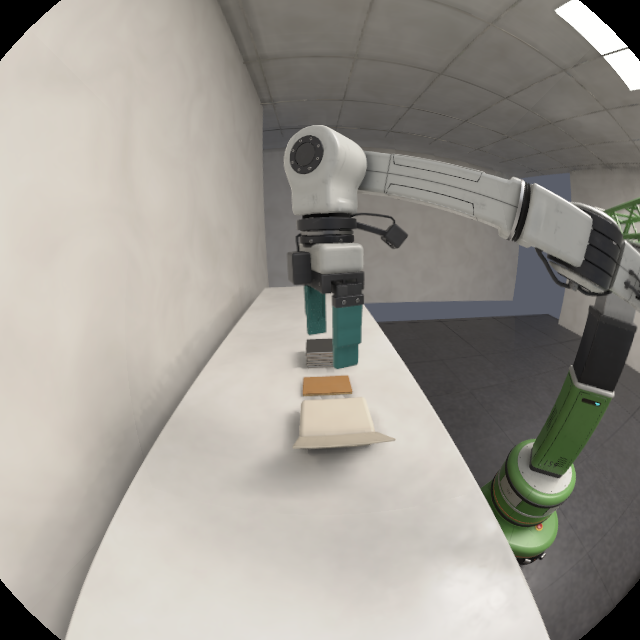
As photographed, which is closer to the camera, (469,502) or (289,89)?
(469,502)

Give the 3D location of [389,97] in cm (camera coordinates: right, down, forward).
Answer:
(78.0, -249.8, 191.5)

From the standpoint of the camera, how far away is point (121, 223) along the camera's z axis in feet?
1.64

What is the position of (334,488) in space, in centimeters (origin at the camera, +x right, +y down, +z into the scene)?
(2.7, 31.2, 38.7)

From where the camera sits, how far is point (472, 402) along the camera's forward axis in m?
1.80

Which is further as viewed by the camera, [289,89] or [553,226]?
[289,89]

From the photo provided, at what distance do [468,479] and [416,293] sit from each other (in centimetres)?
470.6

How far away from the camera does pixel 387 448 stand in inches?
18.63

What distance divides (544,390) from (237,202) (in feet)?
10.79

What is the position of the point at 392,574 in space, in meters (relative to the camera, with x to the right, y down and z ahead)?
(0.106, 0.372, 0.214)

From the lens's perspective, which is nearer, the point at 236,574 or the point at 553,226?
the point at 553,226

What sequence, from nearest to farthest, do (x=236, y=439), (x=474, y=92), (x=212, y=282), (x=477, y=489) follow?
1. (x=477, y=489)
2. (x=236, y=439)
3. (x=212, y=282)
4. (x=474, y=92)

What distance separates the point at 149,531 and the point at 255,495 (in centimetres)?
22.4

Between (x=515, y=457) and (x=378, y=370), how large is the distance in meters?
0.78

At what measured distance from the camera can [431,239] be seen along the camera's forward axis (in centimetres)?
432.3

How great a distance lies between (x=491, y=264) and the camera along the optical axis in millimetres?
4504

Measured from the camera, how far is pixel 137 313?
0.60 m

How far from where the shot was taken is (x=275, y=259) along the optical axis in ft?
14.37

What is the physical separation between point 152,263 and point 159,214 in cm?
18.3

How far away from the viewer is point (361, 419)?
0.50 metres

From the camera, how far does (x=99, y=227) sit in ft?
1.36

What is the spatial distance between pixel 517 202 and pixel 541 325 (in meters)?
4.95

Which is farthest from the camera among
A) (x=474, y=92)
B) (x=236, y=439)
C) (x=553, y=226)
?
(x=474, y=92)
